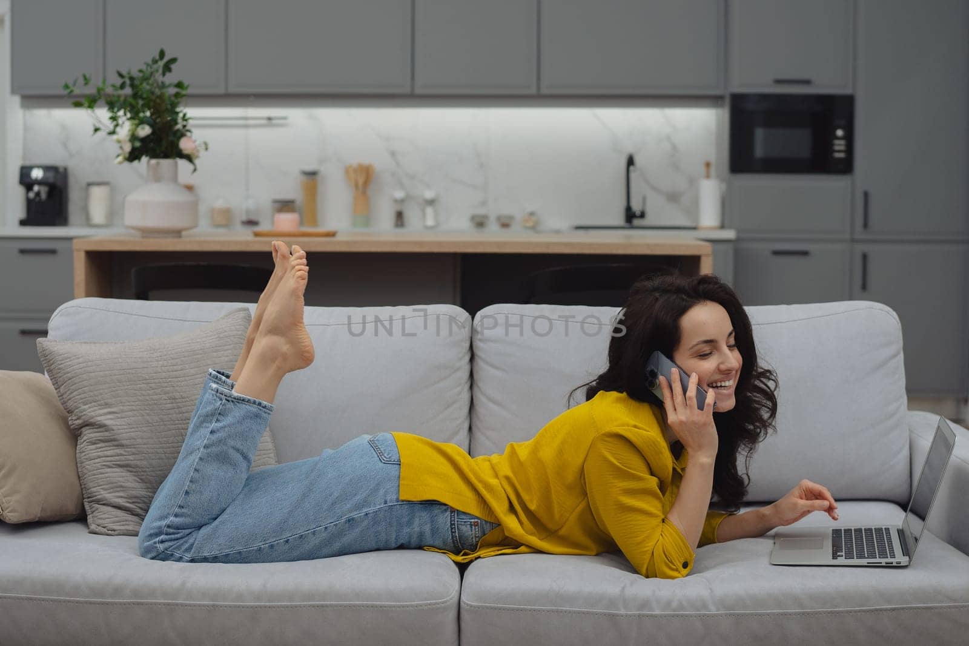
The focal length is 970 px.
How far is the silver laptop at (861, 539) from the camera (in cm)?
175.5
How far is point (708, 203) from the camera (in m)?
4.980
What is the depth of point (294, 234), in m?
3.578
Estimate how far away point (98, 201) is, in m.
5.234
